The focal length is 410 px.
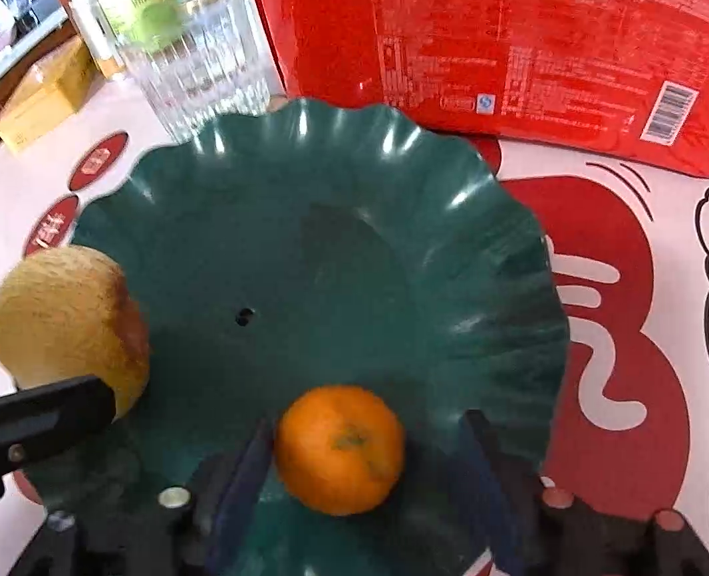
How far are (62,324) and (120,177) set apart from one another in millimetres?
176

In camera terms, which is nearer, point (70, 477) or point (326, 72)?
point (70, 477)

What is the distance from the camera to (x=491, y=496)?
0.078m

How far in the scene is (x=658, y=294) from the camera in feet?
0.483

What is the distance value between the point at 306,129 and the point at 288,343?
0.110m

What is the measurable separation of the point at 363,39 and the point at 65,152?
28.7 centimetres

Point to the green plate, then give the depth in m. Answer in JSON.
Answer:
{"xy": [469, 201], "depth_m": 0.158}

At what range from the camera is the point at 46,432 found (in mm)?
72

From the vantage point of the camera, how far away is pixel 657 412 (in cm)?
12.3

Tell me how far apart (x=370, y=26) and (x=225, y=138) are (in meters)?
0.095

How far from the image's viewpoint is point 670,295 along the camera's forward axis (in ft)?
0.479

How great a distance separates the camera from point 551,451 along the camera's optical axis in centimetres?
12.5

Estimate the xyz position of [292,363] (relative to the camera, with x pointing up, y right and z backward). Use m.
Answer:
(-0.028, -0.023, -0.148)

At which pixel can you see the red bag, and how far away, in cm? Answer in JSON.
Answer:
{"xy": [503, 8], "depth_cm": 13.2}

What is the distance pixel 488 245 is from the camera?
14.8 cm

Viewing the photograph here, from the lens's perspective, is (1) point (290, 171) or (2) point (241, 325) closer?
(2) point (241, 325)

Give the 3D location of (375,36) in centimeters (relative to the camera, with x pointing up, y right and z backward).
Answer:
(11.4, 0.9, -15.9)

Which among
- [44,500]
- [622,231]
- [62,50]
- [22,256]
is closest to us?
[44,500]

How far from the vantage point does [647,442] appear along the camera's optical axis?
0.388 feet
